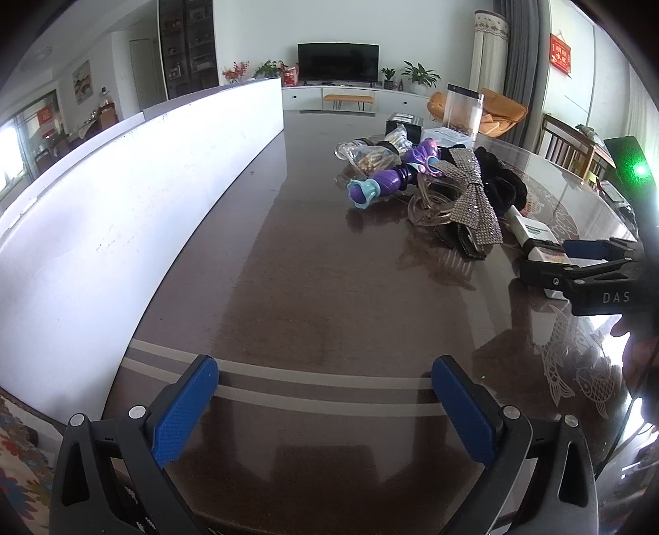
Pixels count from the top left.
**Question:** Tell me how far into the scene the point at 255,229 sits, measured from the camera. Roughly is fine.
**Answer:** It's about 19 centimetres away.

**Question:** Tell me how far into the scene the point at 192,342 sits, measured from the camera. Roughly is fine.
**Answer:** It's about 12 centimetres away.

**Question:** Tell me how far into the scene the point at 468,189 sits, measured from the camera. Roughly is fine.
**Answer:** It's about 14 centimetres away.

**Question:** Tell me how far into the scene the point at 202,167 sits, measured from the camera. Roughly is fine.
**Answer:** It's about 18 centimetres away.

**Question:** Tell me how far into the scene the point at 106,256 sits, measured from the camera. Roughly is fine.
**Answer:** It's about 10 centimetres away.

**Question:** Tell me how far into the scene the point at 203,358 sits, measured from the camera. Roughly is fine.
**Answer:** It's about 10 centimetres away.

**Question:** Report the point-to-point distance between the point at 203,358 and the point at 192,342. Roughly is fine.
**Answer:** They're about 3 centimetres apart.

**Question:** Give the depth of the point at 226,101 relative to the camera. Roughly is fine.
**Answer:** Its depth is about 18 centimetres.

